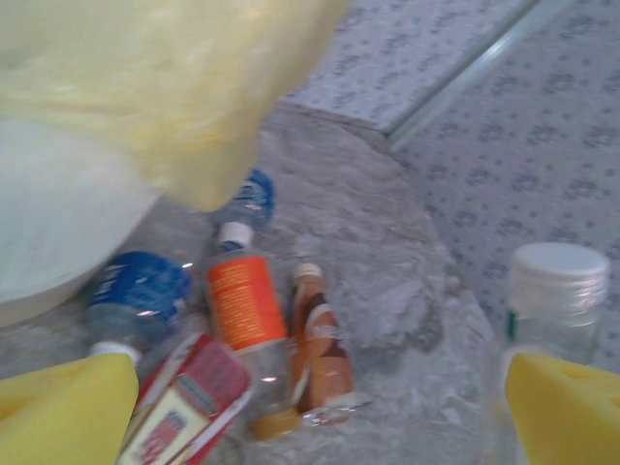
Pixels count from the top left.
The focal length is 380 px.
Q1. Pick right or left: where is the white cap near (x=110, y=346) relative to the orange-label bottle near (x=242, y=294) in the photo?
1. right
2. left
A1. 2

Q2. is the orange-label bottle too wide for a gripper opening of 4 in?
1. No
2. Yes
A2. 1

